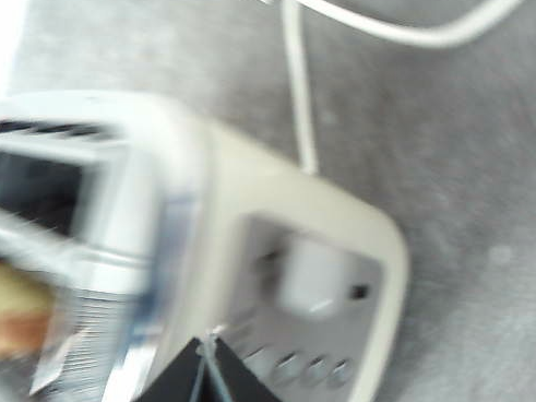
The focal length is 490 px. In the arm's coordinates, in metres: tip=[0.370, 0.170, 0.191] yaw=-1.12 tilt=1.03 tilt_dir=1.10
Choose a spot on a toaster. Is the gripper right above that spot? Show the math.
Toaster: pixel (171, 232)
Spot straight below the gripper: (463, 399)
Gap right in the image ~ -0.021 m
Gap up in the image ~ 0.042 m
Image right, in the arm's axes = (cos(yaw), sin(yaw)) = (cos(-1.12), sin(-1.12)) = (0.436, -0.900)
Image up, in the arm's axes = (-sin(yaw), cos(yaw)) = (0.900, 0.436)
Move = gap right * image right + gap up * image up = -0.021 * (0.436, -0.900) + 0.042 * (0.900, 0.436) = (0.029, 0.037) m
Goal = tip + move = (0.370, 0.170) + (0.029, 0.037) = (0.399, 0.207) m
Length of the move = sqrt(0.029**2 + 0.037**2) = 0.047 m
Lined up (within 0.02 m)? 0.047 >= 0.02, so no
